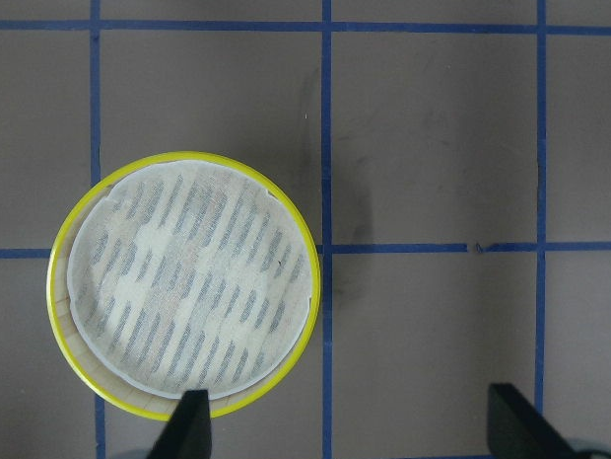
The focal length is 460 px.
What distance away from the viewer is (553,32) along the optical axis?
493mm

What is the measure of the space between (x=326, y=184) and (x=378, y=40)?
164mm

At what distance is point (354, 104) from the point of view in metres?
0.490

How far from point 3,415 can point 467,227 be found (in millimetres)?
540

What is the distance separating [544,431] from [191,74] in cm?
46.5

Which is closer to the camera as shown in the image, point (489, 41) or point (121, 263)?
point (121, 263)

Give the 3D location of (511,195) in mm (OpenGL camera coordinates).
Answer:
(228, 37, -498)

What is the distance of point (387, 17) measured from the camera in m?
0.487

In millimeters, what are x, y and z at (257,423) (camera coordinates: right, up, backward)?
(-52, -212, -500)

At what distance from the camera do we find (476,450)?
508mm

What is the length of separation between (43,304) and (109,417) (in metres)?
0.139

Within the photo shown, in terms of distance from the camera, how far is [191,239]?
0.407 metres

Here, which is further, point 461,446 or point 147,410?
point 461,446

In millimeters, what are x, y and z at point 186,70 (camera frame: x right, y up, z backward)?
(-126, 168, -484)

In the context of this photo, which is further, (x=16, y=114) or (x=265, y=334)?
(x=16, y=114)

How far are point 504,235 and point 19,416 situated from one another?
1.837 ft

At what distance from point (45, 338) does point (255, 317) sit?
0.804ft

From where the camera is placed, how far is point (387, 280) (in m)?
0.498

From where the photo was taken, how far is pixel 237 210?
1.328ft

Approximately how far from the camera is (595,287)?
50.4cm

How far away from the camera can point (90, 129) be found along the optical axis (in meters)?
0.483
